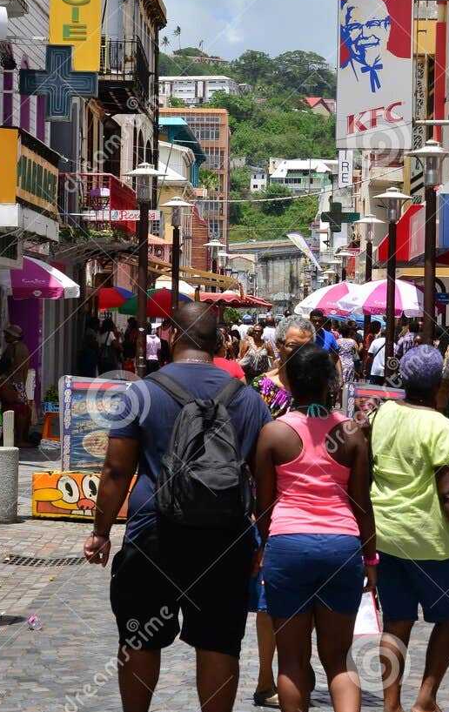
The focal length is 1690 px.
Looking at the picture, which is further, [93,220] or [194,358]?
[93,220]

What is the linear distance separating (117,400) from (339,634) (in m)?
8.74

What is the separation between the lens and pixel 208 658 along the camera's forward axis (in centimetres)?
641

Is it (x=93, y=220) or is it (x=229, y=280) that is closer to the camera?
(x=93, y=220)

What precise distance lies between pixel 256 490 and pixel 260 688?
181 centimetres

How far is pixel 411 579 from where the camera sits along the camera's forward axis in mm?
7317

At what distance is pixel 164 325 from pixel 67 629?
85.3 ft

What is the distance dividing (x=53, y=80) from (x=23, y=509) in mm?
14329

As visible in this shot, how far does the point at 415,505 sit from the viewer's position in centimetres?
725

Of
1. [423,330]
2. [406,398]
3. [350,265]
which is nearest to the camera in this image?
[406,398]

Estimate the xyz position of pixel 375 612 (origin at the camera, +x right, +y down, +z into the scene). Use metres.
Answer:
(0.66, 1.12, 7.43)

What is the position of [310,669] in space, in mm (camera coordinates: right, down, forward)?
(329, 1200, 6508)

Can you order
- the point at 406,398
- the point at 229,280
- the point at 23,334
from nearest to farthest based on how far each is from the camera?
the point at 406,398, the point at 23,334, the point at 229,280

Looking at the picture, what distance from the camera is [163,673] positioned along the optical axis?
8.77 meters

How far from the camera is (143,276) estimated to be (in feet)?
92.3

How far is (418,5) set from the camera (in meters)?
44.4

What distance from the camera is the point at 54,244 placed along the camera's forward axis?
3237 cm

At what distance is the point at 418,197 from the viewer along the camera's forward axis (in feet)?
132

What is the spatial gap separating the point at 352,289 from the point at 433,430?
22.0 meters

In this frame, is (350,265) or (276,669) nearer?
(276,669)

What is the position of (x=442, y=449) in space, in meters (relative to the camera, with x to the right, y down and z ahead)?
(0.93, 0.40, 7.22)

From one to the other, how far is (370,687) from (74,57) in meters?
21.9

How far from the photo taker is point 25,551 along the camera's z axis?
1344cm
